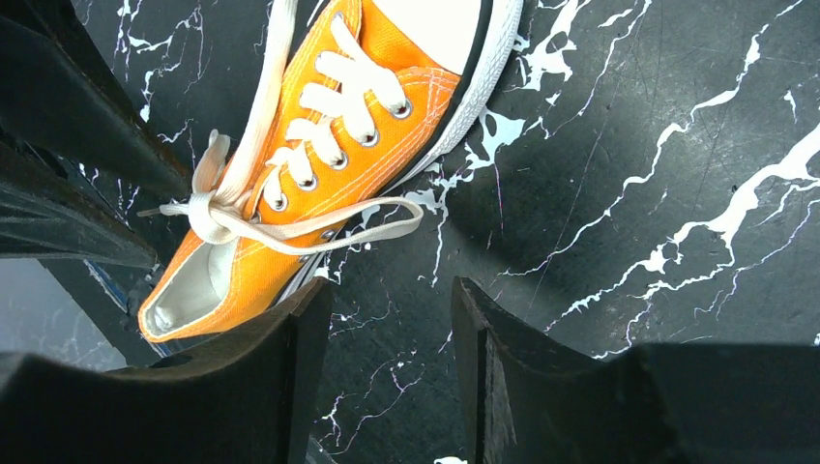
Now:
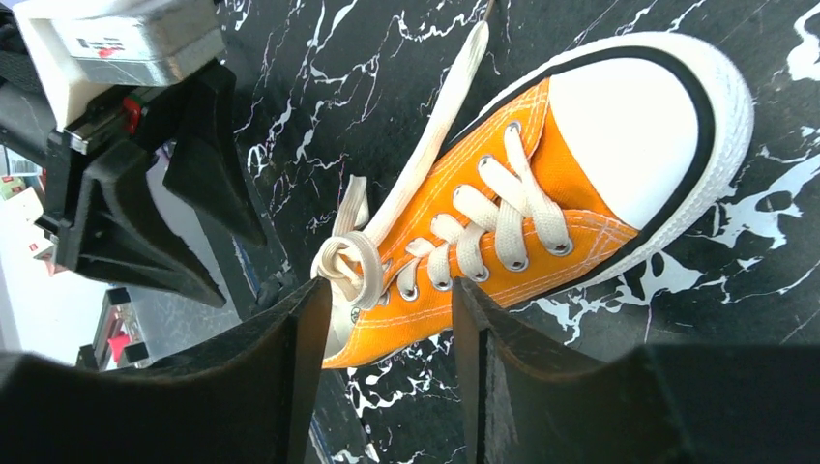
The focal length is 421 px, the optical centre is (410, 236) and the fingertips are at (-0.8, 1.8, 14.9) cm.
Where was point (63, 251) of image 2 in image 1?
out of view
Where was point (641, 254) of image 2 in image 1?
[470, 102]
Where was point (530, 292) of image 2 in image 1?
[389, 166]
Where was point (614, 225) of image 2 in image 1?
[439, 74]
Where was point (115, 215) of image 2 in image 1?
out of view
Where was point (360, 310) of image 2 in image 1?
[234, 243]
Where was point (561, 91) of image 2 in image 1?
out of view
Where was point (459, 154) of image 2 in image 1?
[296, 63]
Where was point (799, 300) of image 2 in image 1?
[592, 116]
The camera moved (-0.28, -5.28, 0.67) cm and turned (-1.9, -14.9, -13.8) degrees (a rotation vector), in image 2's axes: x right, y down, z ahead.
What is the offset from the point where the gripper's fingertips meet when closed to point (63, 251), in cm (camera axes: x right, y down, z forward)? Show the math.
Match in image 1: out of view, so can't triangulate
Estimated depth ≈ 20.8 cm
Right of the camera ≈ -17.4 cm
Down from the camera ≈ 0.8 cm
From the fingertips = (right, down, depth) - fingertips = (-17.4, 0.8, 20.8) - (-0.8, 1.8, 14.9) = (-16.6, -1.0, 5.9) cm
Would the fingertips close on that exact spot? no
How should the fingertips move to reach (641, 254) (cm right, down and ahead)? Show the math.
Match in image 1: (470, 102)
Lens distortion: small
Corrected for the turn = (470, 102) rotated by (1.9, 14.9, 13.8) degrees = (626, 108)
Shift in y = 108 - 254 = -146 px
Pixels from centre = 108 - 236 = -128 px
Depth = (focal length * move down - pixels from centre * move ahead) / shift = (421 * (-5.28) - (-128) * 0.67) / (-146) = (-2222.88 - (-85.76)) / (-146) = -2137.12 / (-146) = 14.6 cm
Right of the camera = (x - centre x) * depth / focal length = (641 - 410) * 14.6 / 421 = 8.0 cm
Down from the camera = (y - centre y) * depth / focal length = (254 - 236) * 14.6 / 421 = 0.6 cm
From the fingertips = (right, down, depth) - fingertips = (8.0, 0.6, 14.6) - (-0.8, 1.8, 14.9) = (8.8, -1.2, -0.3) cm
Would the fingertips close on that exact spot? no
